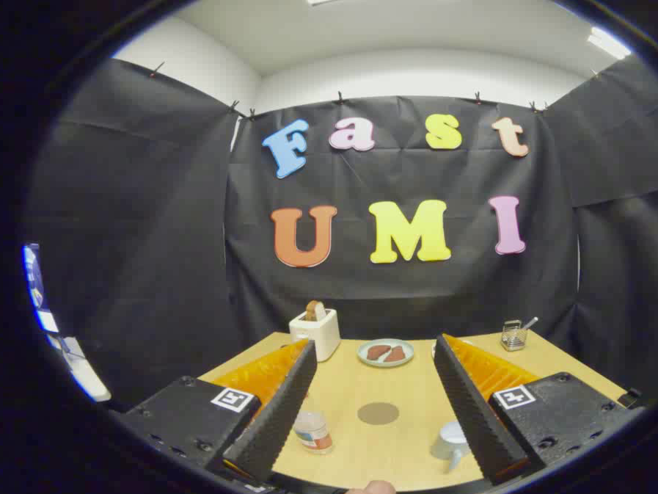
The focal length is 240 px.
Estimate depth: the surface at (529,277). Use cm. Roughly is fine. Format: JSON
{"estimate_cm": 77}
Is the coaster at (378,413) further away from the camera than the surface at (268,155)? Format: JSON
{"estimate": false}
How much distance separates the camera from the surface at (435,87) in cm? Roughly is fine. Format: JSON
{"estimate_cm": 94}
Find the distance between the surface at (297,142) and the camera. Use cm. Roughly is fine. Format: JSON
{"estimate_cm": 109}
